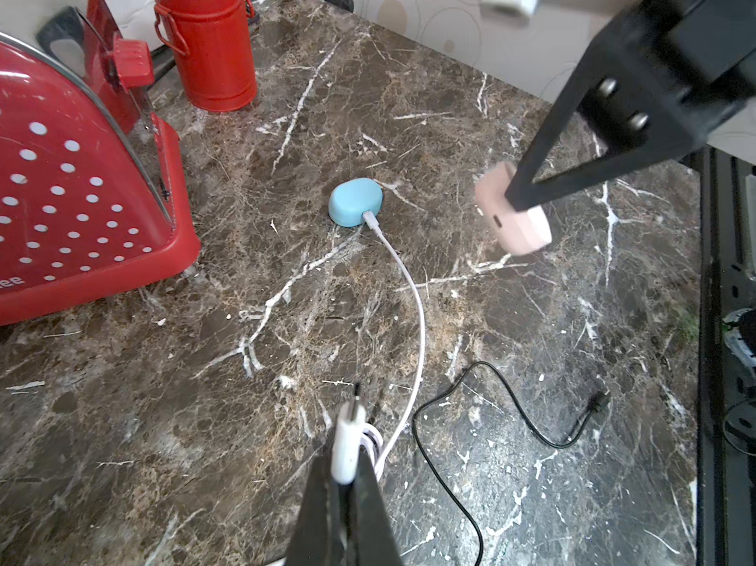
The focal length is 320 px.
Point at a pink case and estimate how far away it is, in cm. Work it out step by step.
Location: (514, 220)
Edge pixels: (486, 170), (536, 250)
Size in pixels = √((536 − 486)² + (250 − 170)²) = 94 px
True size ≈ 6.0 cm
Depth = focal length × true size / size in pixels = 320 × 6.0 / 94 = 20.4 cm
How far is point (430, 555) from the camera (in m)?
0.234
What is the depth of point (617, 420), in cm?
29.2
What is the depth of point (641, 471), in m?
0.275
